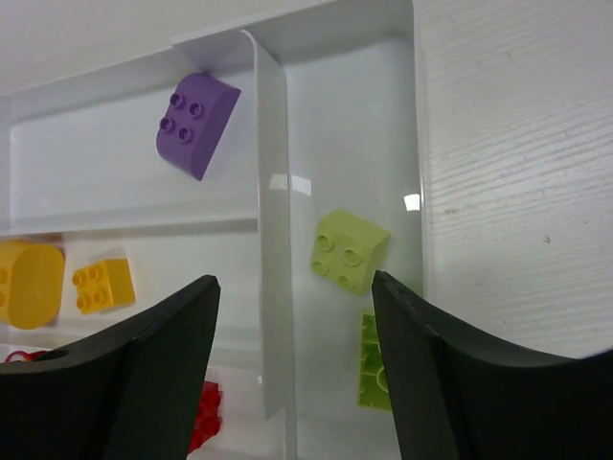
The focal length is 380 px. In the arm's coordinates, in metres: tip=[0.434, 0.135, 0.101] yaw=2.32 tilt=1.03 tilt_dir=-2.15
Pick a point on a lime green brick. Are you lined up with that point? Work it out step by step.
Lime green brick: pixel (350, 248)
Going straight down, the gripper lands at: (334, 279)
Gap right in the image ≈ 0.010 m
Gap up in the image ≈ 0.015 m
Image right, in the arm's axes = (cos(yaw), sin(yaw)) = (cos(2.32), sin(2.32)) = (-0.681, 0.732)
Image up, in the arm's axes = (-sin(yaw), cos(yaw)) = (-0.732, -0.681)
Move = gap right · image right + gap up · image up = 0.010 · (-0.681, 0.732) + 0.015 · (-0.732, -0.681) = (-0.018, -0.003) m
New position = tip + move = (0.434, 0.135) + (-0.018, -0.003) = (0.416, 0.132) m
Distance to move = √((-0.018)² + (-0.003)²) = 0.018 m
Lined up (within 0.02 m)? 0.018 < 0.02, so yes
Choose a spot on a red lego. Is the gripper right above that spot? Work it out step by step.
Red lego: pixel (207, 425)
Going straight down, the gripper lands at: (334, 279)
Gap right in the image ≈ -0.082 m
Gap up in the image ≈ -0.086 m
Image right, in the arm's axes = (cos(yaw), sin(yaw)) = (cos(2.32), sin(2.32)) = (-0.681, 0.732)
Image up, in the arm's axes = (-sin(yaw), cos(yaw)) = (-0.732, -0.681)
Move = gap right · image right + gap up · image up = -0.082 · (-0.681, 0.732) + (-0.086) · (-0.732, -0.681) = (0.119, -0.001) m
New position = tip + move = (0.434, 0.135) + (0.119, -0.001) = (0.553, 0.134) m
Distance to move = √(0.119² + (-0.001)²) = 0.119 m
Lined up (within 0.02 m)? 0.119 ≥ 0.02, so no
